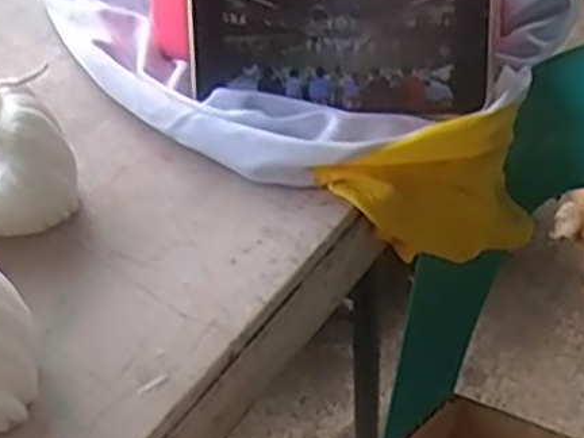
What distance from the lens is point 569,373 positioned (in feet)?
3.98

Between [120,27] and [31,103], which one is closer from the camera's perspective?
[31,103]

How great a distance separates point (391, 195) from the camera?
428 mm

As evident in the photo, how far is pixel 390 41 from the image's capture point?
449mm

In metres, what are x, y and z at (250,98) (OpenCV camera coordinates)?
(-0.021, -0.063, 0.455)

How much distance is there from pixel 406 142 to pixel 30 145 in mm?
176

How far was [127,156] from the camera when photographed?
45.6 centimetres

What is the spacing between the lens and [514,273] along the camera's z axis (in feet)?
4.38

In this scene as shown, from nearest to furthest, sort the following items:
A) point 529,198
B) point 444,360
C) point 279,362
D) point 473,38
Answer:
point 279,362
point 473,38
point 529,198
point 444,360

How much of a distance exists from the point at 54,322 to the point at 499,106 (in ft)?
0.79

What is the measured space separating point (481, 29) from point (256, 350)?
0.20 meters

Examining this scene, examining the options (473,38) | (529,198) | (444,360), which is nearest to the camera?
(473,38)

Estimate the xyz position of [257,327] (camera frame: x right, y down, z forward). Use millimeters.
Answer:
(-15, 48, 378)

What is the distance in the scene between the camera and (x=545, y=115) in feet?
1.57

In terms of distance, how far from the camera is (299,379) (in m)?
1.20

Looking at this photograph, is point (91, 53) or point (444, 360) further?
point (444, 360)

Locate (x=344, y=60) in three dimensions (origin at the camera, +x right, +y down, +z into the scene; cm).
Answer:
(2.7, -8.3, 45.4)

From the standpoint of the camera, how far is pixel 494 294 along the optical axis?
51.45 inches

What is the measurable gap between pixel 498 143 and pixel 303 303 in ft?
0.46

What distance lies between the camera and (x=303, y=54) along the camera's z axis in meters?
0.46

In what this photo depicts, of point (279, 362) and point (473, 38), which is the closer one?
point (279, 362)

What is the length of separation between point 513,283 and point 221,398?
1033 mm

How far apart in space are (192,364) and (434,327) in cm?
22.9
